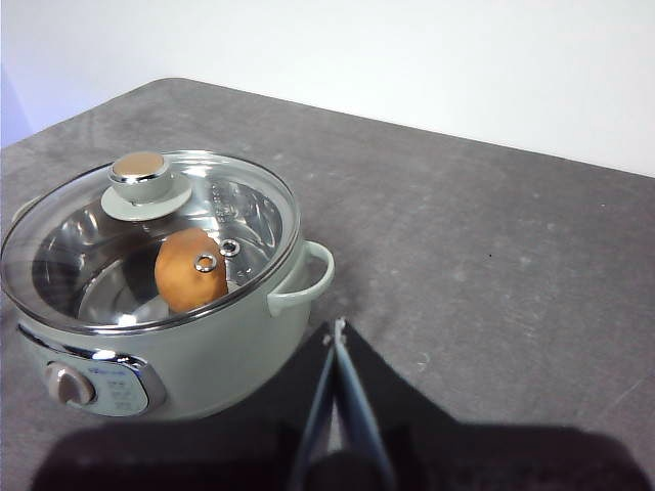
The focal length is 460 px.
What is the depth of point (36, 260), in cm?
38.4
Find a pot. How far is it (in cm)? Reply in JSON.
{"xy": [113, 352], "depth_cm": 31.7}
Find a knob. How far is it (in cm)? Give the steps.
Pixel: (67, 384)
Opposite edges: (45, 374), (92, 398)
Apparent size = √((92 − 45)² + (398 − 374)²) = 53 px
Real size ≈ 3.8 cm
Distance = focal length × real size ÷ apparent size = 460 × 3.8 ÷ 53 = 33.0 cm
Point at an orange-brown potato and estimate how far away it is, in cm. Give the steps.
Pixel: (187, 288)
Opposite edges: (156, 279), (222, 257)
Apparent size = √((222 − 156)² + (279 − 257)²) = 70 px
Real size ≈ 6.0 cm
Distance = focal length × real size ÷ apparent size = 460 × 6.0 ÷ 70 = 39.4 cm
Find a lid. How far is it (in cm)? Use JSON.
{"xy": [80, 253], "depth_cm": 43.8}
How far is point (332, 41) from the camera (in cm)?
82.2
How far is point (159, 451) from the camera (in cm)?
5.3
